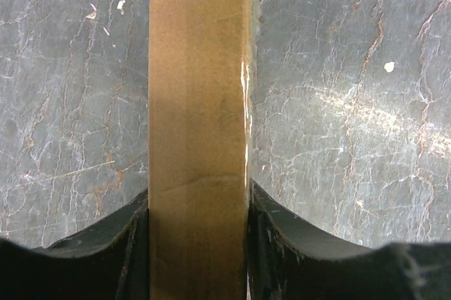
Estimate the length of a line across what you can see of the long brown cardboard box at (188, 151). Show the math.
Real size ≈ 3.3 cm
Endpoints: (149, 151), (249, 152)
Size in the image = √((249 - 149)² + (152 - 151)²) = 100 px
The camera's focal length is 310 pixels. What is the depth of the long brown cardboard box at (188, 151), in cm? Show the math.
Distance = focal length · real size / size in the image = 310 · 3.3 / 100 = 10.2 cm
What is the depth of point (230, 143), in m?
0.098
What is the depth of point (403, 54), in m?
0.208
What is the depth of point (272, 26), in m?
0.220
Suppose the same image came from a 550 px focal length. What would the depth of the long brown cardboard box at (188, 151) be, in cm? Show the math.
Distance = focal length · real size / size in the image = 550 · 3.3 / 100 = 18.1 cm
